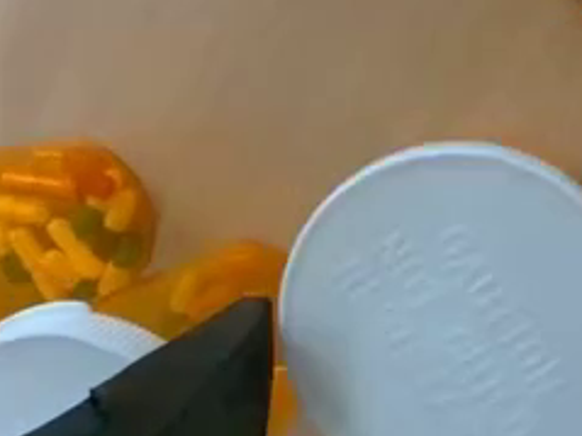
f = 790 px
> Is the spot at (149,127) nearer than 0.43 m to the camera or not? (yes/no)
Yes.
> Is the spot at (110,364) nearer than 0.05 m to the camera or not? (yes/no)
No.
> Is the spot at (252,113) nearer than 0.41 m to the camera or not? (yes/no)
Yes.
